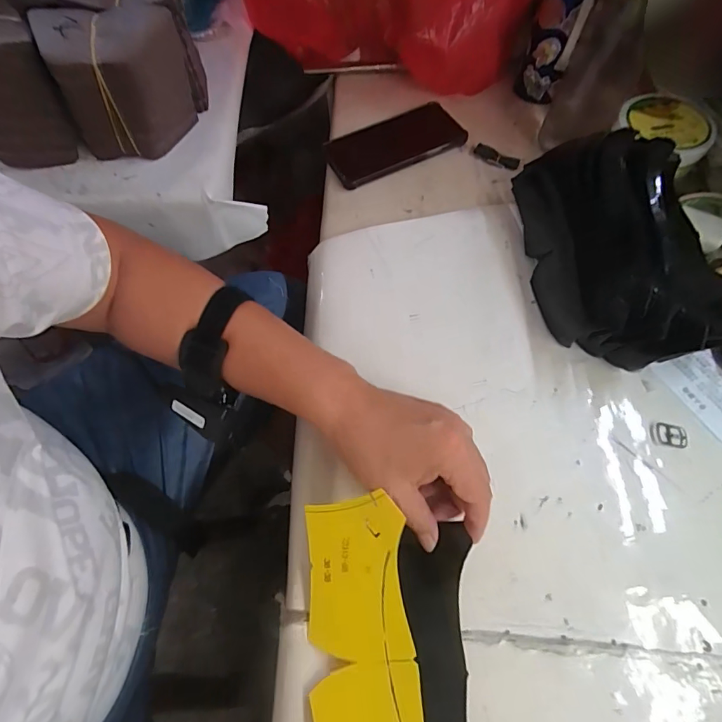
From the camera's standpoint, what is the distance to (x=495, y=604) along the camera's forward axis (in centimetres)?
33.1

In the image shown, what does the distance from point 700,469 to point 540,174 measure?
0.31 meters

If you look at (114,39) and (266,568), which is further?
(266,568)

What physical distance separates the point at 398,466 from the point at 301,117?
0.83 m

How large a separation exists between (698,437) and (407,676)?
31.1 centimetres

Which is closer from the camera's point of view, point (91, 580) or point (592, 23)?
point (91, 580)

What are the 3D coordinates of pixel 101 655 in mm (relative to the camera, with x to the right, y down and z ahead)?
(-185, 209, 301)

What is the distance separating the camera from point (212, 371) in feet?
1.10

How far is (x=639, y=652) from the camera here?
0.32 meters

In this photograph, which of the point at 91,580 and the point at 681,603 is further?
the point at 681,603

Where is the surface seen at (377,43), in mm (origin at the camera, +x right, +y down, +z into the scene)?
(24, -527, 729)

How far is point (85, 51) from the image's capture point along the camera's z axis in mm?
389

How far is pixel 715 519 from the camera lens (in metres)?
0.37

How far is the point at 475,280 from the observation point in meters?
0.47

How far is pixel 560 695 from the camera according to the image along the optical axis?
0.31 m

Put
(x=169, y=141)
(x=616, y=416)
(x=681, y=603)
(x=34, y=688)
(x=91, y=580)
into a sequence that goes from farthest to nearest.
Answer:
(x=169, y=141), (x=616, y=416), (x=681, y=603), (x=91, y=580), (x=34, y=688)

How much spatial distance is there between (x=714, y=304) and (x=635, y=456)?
142 millimetres

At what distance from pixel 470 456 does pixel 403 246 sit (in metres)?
0.27

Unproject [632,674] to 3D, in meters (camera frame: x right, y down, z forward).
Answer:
(0.185, 0.215, 0.316)

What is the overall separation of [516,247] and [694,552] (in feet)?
1.04

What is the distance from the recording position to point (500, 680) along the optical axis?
0.31m

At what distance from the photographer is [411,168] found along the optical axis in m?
0.56

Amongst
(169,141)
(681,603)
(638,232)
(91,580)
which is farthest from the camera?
(169,141)
